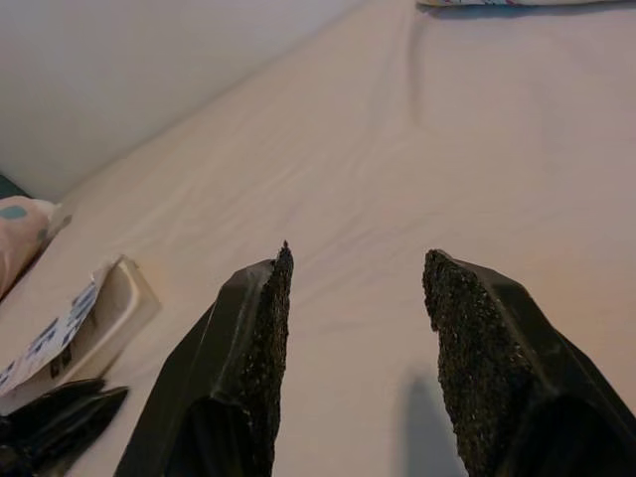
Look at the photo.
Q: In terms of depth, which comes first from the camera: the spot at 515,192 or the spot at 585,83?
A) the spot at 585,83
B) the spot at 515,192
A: B
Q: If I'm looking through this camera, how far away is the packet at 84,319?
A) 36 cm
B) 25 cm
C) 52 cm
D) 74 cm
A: A
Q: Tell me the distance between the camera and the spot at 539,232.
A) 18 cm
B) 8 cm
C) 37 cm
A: A
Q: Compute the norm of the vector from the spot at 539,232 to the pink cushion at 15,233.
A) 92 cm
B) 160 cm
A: A
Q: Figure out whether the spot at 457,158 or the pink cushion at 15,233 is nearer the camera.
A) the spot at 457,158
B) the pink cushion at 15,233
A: A
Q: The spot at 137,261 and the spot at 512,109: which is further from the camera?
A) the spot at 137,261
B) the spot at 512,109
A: A
